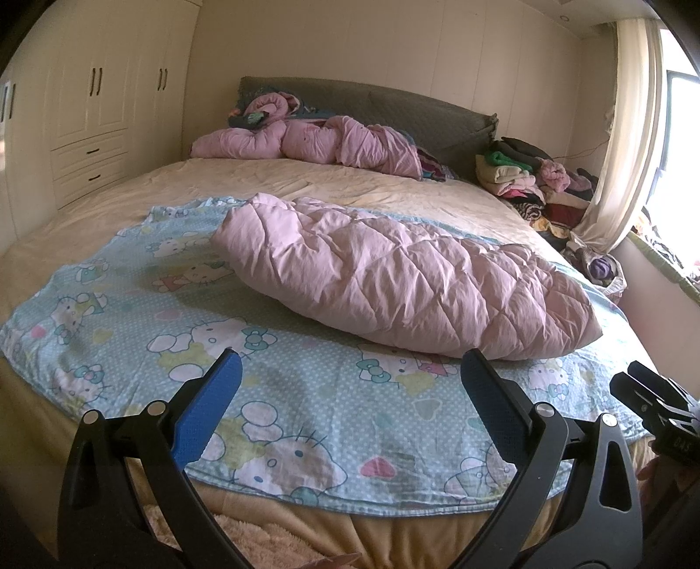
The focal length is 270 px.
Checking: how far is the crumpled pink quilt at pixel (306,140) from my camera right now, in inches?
roughly 51.7 inches
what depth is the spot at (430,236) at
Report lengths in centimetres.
roughly 39.1 centimetres
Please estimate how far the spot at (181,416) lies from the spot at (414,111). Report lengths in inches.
roughly 86.3 inches
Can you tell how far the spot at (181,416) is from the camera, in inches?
roughly 2.4 inches
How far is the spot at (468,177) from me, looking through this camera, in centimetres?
roughly 187.6 centimetres
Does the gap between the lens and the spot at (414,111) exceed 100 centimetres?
yes
